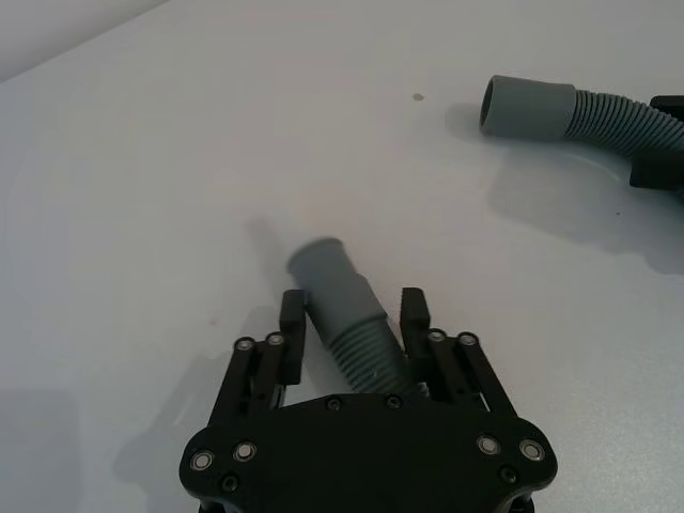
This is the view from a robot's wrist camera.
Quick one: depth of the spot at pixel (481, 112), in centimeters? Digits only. 22.4
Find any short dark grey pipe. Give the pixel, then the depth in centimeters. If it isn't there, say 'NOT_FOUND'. (343, 304), 15.8cm
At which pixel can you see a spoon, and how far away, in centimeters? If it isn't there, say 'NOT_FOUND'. NOT_FOUND
